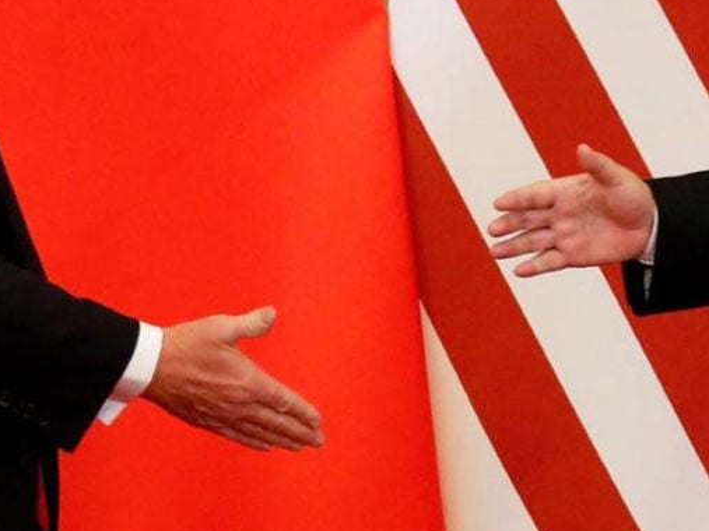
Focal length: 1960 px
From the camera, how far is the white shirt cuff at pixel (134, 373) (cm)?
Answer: 169 centimeters.
